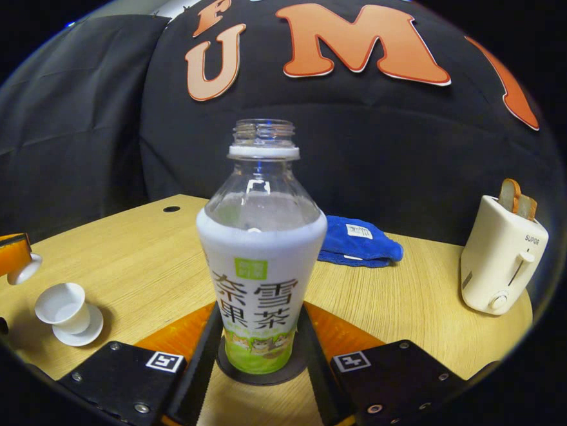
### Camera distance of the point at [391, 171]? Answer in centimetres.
35.1 centimetres

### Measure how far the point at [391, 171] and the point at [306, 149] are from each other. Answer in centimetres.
17.9 centimetres

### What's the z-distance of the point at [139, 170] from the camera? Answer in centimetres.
66.7 centimetres

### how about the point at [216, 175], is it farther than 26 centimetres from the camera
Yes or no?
yes

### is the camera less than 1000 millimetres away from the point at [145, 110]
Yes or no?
yes

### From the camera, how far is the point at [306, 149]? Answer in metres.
0.407 metres

